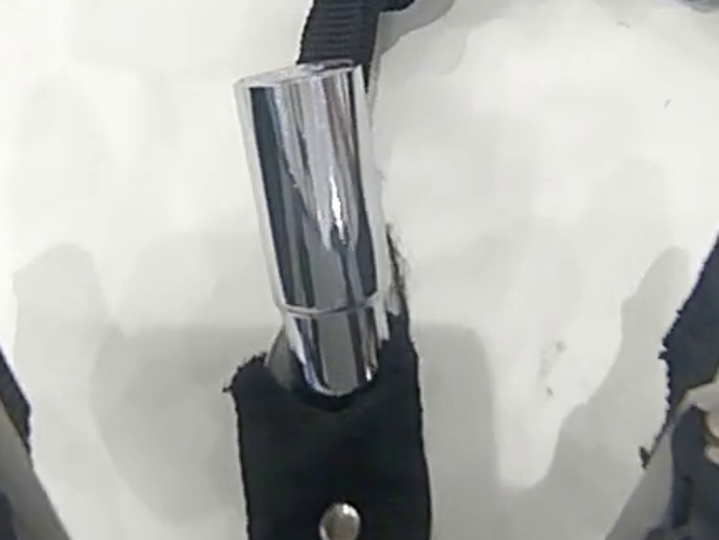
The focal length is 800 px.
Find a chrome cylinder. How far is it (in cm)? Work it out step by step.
Pixel: (308, 118)
Endpoints: (297, 67), (347, 394)
Span in pixels = sqrt((347 - 297)^2 + (394 - 67)^2) = 331 px
Actual span: about 4.8 cm
Depth = focal length * actual span / span in pixels = 800 * 4.8 / 331 = 11.6 cm
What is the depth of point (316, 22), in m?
0.142
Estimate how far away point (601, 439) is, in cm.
13.2
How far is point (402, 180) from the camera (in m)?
0.150
